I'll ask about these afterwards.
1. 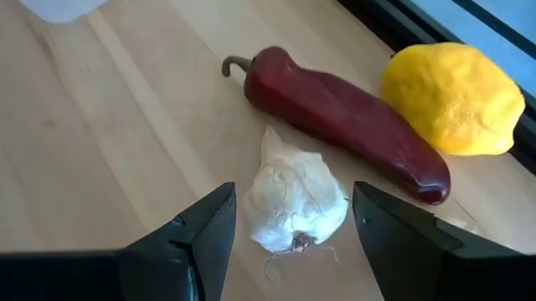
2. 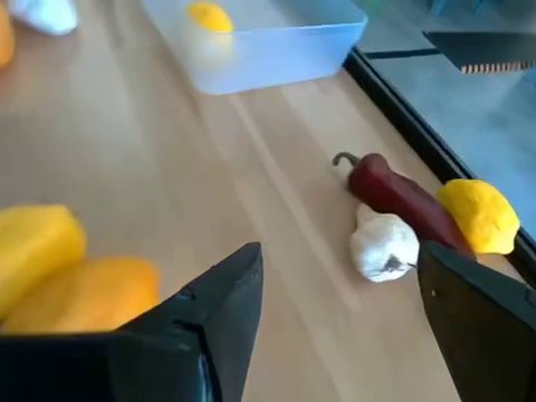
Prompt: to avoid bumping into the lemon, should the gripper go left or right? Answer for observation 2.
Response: left

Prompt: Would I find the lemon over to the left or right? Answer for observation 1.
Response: right

